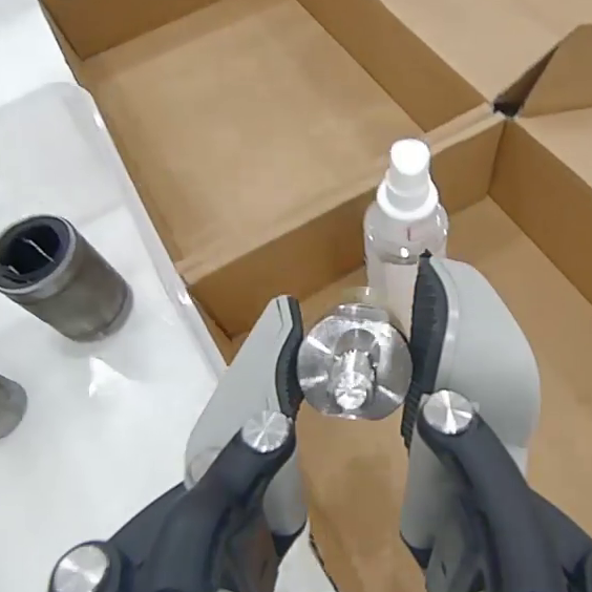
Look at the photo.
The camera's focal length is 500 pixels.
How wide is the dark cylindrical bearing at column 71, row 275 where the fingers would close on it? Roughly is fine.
My estimate is 0.05 m.

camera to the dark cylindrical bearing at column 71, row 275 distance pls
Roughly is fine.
Approximately 0.27 m.

